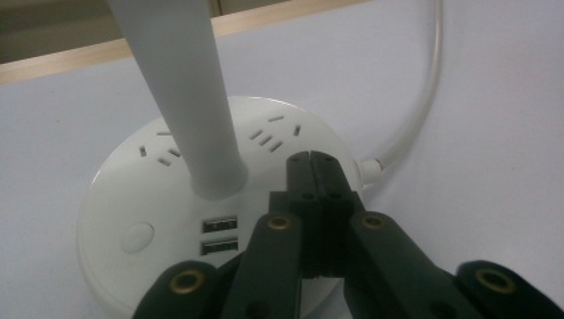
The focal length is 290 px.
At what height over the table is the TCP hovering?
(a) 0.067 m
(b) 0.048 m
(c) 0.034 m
c
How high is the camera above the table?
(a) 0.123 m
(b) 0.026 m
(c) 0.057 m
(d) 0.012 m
a
